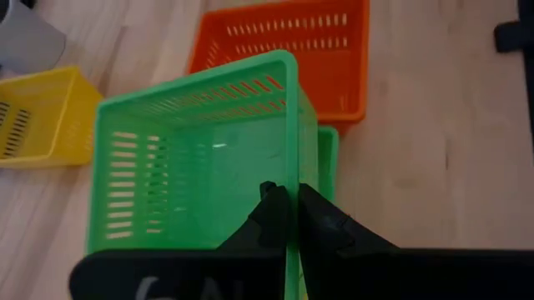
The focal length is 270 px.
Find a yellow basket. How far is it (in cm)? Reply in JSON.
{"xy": [51, 99], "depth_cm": 36.7}
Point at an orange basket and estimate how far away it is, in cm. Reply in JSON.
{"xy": [315, 28], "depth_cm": 25.4}
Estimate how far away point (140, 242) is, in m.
0.175
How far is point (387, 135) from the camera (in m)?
0.237
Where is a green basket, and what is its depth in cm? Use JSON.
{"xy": [209, 134], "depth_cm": 18.3}
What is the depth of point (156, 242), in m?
0.181
